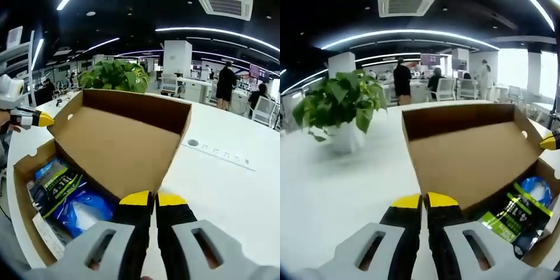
What's the z-distance of the point at (88, 116) from the camera?
Answer: 0.272 m
What's the z-distance of the socket strip at pixel (216, 153) from the camera?
Answer: 0.345 m
What's the z-distance of the point at (118, 71) from the camera?
Answer: 0.504 m
What's the z-distance of the potted green plant at pixel (117, 76) from the camera?
Answer: 0.515 m
